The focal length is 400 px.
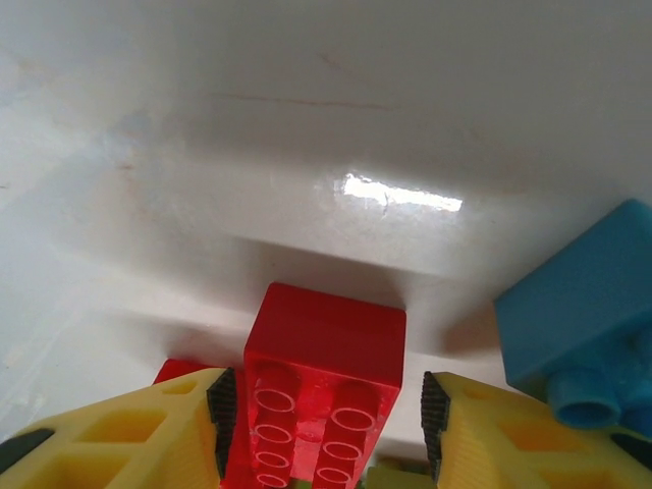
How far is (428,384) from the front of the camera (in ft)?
0.289

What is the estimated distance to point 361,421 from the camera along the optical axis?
8.1 cm

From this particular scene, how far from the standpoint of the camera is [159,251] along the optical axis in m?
0.092

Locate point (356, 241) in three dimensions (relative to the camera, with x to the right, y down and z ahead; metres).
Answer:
(0.006, -0.001, 0.079)

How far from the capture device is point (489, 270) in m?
0.077

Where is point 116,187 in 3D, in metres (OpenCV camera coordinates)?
(-0.042, -0.012, 0.082)

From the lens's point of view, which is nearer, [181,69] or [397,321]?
[181,69]

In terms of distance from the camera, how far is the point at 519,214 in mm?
68

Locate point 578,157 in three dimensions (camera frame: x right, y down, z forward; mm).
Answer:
(38, -13, 59)

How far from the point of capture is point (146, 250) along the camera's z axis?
9.2cm

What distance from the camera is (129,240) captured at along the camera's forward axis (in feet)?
0.300

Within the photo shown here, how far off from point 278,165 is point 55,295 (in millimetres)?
86

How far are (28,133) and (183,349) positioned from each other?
0.228 ft

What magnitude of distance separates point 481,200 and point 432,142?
0.54 inches

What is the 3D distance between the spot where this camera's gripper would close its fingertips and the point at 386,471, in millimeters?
84

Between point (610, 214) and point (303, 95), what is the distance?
53 mm

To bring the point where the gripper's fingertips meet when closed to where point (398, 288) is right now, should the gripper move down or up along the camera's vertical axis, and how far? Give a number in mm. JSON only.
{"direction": "up", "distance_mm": 24}

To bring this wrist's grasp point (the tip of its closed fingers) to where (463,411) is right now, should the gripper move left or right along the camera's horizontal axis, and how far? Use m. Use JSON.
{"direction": "right", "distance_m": 0.023}

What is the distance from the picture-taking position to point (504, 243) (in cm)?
7.2

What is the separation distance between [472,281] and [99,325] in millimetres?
107

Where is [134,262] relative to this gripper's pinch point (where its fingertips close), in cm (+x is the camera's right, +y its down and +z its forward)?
(-4.7, -2.9, 0.2)

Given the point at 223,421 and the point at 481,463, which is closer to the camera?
the point at 481,463

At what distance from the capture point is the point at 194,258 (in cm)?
9.1

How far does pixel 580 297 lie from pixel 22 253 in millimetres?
126

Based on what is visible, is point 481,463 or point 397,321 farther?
point 397,321
